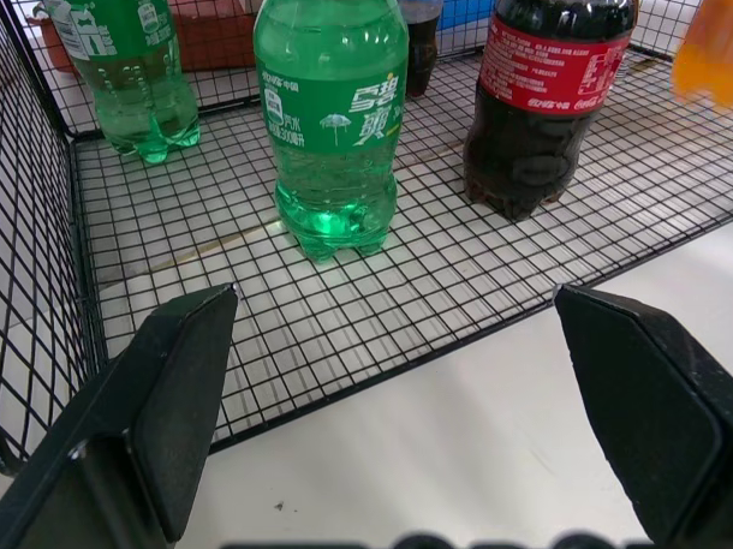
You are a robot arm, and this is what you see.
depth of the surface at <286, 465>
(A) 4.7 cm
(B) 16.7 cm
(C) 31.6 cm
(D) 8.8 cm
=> (B)
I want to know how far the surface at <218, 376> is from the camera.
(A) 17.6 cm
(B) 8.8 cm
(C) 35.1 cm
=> (B)
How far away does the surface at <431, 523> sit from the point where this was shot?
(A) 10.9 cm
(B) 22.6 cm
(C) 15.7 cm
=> (C)
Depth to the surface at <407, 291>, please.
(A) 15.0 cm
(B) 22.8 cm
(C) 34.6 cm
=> (B)
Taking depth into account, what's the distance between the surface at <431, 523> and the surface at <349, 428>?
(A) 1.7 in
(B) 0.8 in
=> (A)
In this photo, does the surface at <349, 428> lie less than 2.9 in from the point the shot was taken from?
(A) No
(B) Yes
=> (A)
